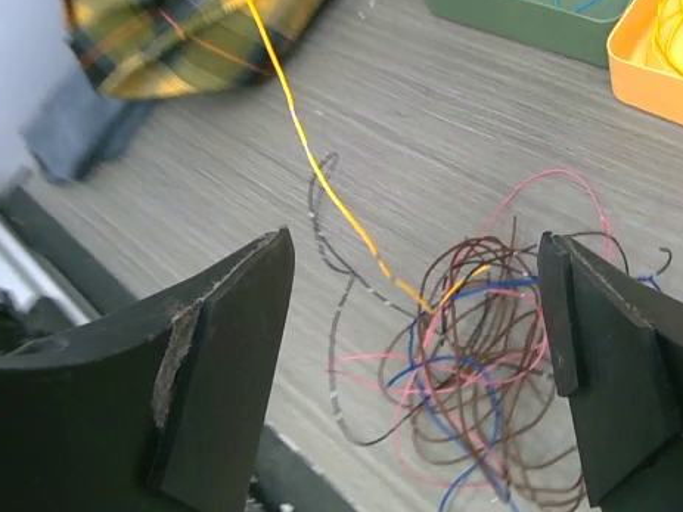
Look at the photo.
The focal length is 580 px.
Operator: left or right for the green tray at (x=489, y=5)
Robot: Right
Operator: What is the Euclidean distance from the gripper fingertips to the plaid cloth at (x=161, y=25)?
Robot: ~39.9 cm
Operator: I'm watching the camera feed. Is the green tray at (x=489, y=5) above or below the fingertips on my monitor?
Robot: Above
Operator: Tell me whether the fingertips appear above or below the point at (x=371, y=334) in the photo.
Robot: Above
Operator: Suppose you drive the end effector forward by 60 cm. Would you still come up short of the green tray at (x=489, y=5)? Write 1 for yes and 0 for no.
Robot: 0
